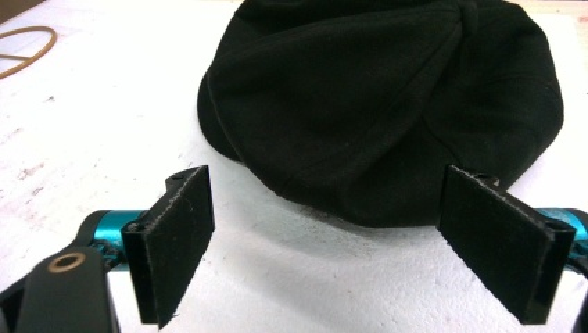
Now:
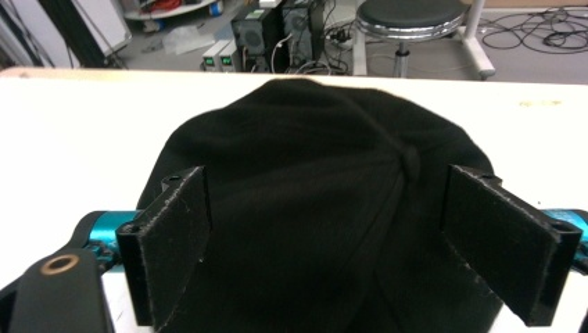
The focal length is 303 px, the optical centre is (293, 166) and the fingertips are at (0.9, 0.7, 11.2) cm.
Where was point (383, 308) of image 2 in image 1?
[431, 141]
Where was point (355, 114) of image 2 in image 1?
out of view
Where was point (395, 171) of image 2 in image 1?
[455, 19]
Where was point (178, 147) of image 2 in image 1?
[247, 14]
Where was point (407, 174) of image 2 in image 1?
[465, 25]
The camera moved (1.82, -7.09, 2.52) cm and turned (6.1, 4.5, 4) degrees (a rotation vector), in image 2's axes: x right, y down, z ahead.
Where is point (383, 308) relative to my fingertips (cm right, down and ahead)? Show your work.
In image 1: (431, 141)
Lens distortion: small
With the camera's turn undone = (431, 141) rotated by (-6.1, -4.5, -4) degrees = (402, 165)
Shift in y = 165 − 308 = -143 px
Pixels from centre = 165 − 166 = -1 px
Depth = (focal length × move down − pixels from centre × move ahead) ÷ shift = (303 × (-7.09) − (-1) × 2.52) ÷ (-143) = (-2148.27 − (-2.52)) ÷ (-143) = -2145.75 ÷ (-143) = 15.0 cm
Right of the camera = (x − centre x) × depth ÷ focal length = (383 − 293) × 15.0 ÷ 303 = 4.5 cm
Down from the camera = (y − centre y) × depth ÷ focal length = (308 − 166) × 15.0 ÷ 303 = 7.0 cm
Offset = (right, down, depth) − fingertips = (4.5, 7.0, 15.0) − (0.9, 0.7, 11.2) = (3.6, 6.3, 3.8) cm
If I closed now, would that point be between the fingertips? no
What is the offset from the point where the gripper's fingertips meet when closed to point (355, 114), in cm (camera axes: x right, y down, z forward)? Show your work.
In image 1: out of view, so can't triangulate
Depth ≈ 17.0 cm
Right of the camera = (x − centre x) × depth ÷ focal length = (355 − 293) × 17.0 ÷ 303 = 3.5 cm
Down from the camera = (y − centre y) × depth ÷ focal length = (114 − 166) × 17.0 ÷ 303 = -2.9 cm
Offset = (right, down, depth) − fingertips = (3.5, -2.9, 17.0) − (0.9, 0.7, 11.2) = (2.6, -3.6, 5.8) cm
If I closed now, would that point be between the fingertips? no
